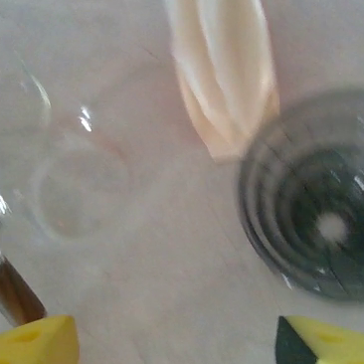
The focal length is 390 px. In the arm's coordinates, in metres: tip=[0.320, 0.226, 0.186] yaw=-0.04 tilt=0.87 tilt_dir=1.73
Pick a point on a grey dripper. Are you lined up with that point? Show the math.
Grey dripper: pixel (360, 207)
Going straight down, the gripper lands at: (241, 343)
Gap right in the image ≈ 0.079 m
Gap up in the image ≈ 0.076 m
Image right, in the arm's axes = (cos(yaw), sin(yaw)) = (cos(-0.04), sin(-0.04)) = (0.999, -0.040)
Image up, in the arm's axes = (-sin(yaw), cos(yaw)) = (0.040, 0.999)
Move = gap right · image right + gap up · image up = 0.079 · (0.999, -0.040) + 0.076 · (0.040, 0.999) = (0.082, 0.073) m
New position = tip + move = (0.320, 0.226) + (0.082, 0.073) = (0.402, 0.299) m
Length of the move = √(0.082² + 0.073²) = 0.110 m
Lined up (within 0.02 m)? 0.110 ≥ 0.02, so no
